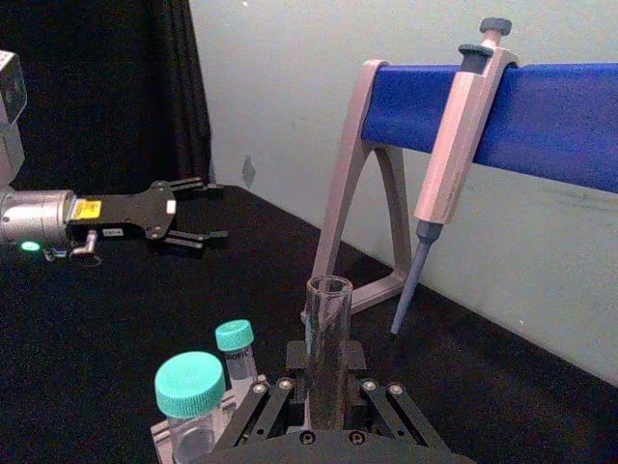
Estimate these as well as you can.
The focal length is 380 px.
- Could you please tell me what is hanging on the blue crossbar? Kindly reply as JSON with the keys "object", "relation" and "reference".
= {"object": "pipette", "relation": "hanging on", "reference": "blue crossbar"}
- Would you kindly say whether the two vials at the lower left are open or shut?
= They are both shut, with their caps on.
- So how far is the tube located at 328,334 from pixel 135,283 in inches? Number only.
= 17.5
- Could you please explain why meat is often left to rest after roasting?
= Resting lets the juices settle back into the meat, so less is lost when it is carved.
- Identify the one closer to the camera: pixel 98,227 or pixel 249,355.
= pixel 249,355
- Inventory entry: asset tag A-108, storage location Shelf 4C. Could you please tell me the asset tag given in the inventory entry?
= Asset tag A-108
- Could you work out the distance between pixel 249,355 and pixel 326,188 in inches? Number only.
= 17.6
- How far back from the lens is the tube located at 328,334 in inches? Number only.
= 5.5
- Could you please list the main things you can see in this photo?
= I can see a pipette on a stand, a clear tube held in a gripper, two vials with teal caps, and another robot gripper on the left.
